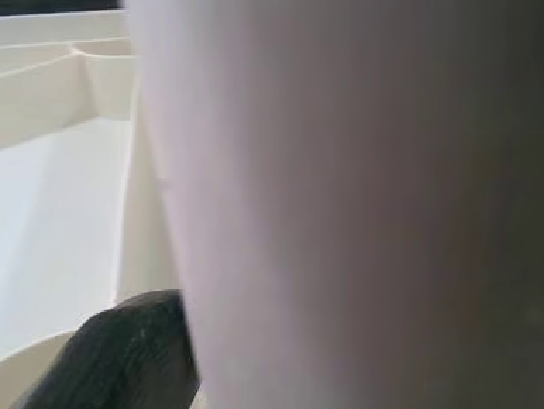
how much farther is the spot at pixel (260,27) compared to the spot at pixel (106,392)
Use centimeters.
~3.2 centimetres

